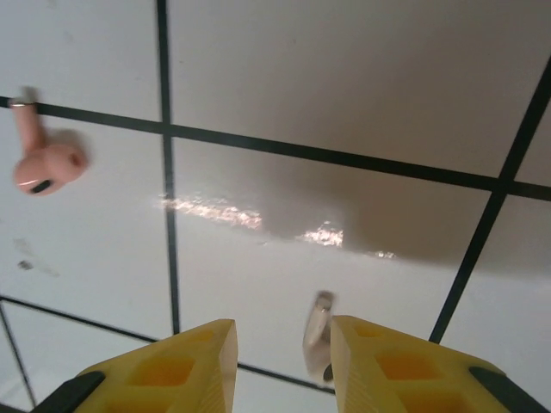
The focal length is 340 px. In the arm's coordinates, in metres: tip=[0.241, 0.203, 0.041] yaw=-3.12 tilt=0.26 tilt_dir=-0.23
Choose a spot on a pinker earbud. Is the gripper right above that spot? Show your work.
Pinker earbud: at (46, 162)
Where the gripper would land: (302, 275)
Error right in the image ≈ -0.084 m
Error up in the image ≈ 0.041 m
Image right, in the arm's axes = (cos(yaw), sin(yaw)) = (cos(-3.12), sin(-3.12)) = (-1.000, -0.022)
Image up, in the arm's axes = (-sin(yaw), cos(yaw)) = (0.022, -1.000)
Move = error right * image right + error up * image up = -0.084 * (-1.000, -0.022) + 0.041 * (0.022, -1.000) = (0.085, -0.039) m
New position = tip + move = (0.241, 0.203) + (0.085, -0.039) = (0.326, 0.164) m
Length of the move = sqrt(0.085^2 + (-0.039)^2) = 0.094 m
Lined up (within 0.02 m)? 0.094 >= 0.02, so no
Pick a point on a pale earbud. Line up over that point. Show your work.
Pale earbud: at (316, 340)
Where the gripper would land: (302, 275)
Error right in the image ≈ 0.005 m
Error up in the image ≈ -0.030 m
Image right, in the arm's axes = (cos(yaw), sin(yaw)) = (cos(-3.12), sin(-3.12)) = (-1.000, -0.022)
Image up, in the arm's axes = (-sin(yaw), cos(yaw)) = (0.022, -1.000)
Move = error right * image right + error up * image up = 0.005 * (-1.000, -0.022) + (-0.030) * (0.022, -1.000) = (-0.006, 0.030) m
New position = tip + move = (0.241, 0.203) + (-0.006, 0.030) = (0.235, 0.233) m
Length of the move = sqrt((-0.006)^2 + 0.030^2) = 0.031 m
Lined up before the move (within 0.02 m)? 0.031 >= 0.02, so no
